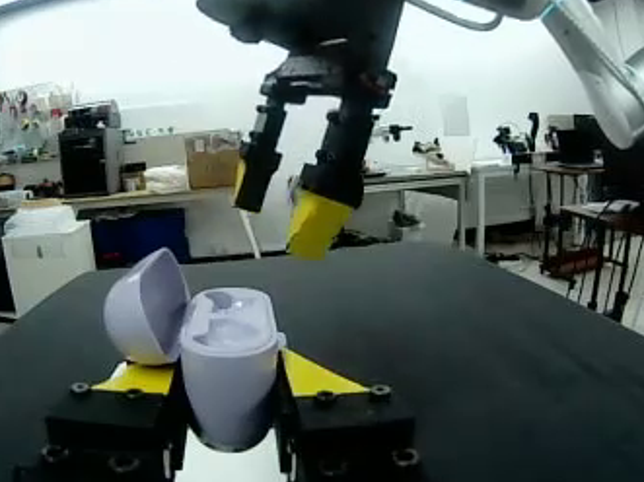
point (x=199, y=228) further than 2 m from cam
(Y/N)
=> Y.
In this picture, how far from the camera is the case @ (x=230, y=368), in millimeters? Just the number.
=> 108
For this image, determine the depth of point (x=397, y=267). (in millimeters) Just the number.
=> 642
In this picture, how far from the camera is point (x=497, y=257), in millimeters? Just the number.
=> 3192
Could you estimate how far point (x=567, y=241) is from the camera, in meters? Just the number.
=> 3.100
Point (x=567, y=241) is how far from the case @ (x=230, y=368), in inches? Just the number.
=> 145.3
